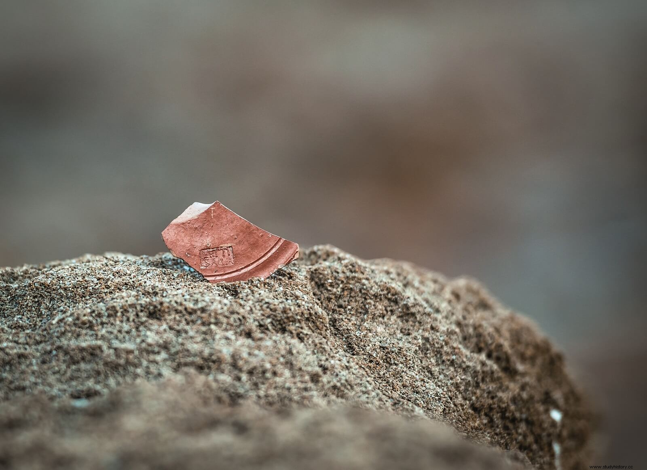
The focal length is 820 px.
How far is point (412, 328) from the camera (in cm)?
32.4
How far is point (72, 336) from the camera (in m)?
0.276
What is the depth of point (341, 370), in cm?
28.4
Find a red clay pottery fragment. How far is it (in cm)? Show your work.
Location: (226, 243)
Edge pixels: (164, 229), (292, 260)
Size in the image = sqrt((292 - 164)^2 + (260 - 229)^2) = 132 px
Real size: about 5.2 cm
Distance from the camera = focal length * real size / size in the image = 820 * 5.2 / 132 = 32.3 cm
